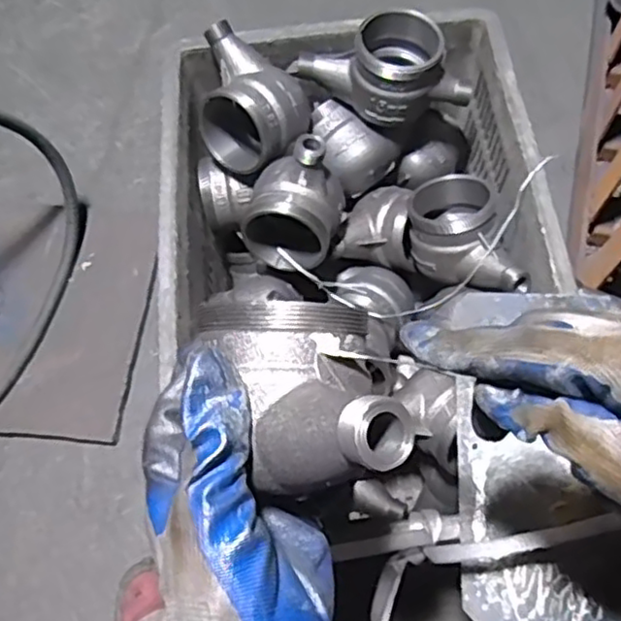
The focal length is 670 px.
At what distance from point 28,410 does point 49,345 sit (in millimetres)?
78

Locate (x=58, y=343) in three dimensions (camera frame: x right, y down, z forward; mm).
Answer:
(-300, 39, 792)

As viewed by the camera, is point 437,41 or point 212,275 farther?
point 212,275

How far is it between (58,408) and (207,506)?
588 millimetres

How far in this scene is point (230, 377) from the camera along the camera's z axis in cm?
26.0

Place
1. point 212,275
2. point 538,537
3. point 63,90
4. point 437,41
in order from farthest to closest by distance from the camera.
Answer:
point 63,90, point 212,275, point 437,41, point 538,537

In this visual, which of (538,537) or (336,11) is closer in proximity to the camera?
(538,537)

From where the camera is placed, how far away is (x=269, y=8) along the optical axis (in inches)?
39.43

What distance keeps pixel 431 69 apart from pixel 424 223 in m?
0.136

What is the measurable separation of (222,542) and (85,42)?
0.920 metres

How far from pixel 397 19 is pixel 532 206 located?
20.8 cm

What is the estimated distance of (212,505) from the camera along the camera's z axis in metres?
0.247

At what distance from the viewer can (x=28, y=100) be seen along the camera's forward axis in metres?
0.938

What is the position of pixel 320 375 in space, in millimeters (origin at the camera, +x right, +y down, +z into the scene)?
(4, 27, 273)

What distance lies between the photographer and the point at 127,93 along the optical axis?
945 mm

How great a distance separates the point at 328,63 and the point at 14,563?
0.618 meters

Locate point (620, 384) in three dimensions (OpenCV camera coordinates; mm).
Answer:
(111, 26, 237)

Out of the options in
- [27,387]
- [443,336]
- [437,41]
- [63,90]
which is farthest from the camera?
[63,90]

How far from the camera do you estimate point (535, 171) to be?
0.554m

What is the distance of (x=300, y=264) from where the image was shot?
61.0 centimetres

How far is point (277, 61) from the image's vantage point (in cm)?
64.7

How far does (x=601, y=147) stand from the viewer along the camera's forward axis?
2.381 feet
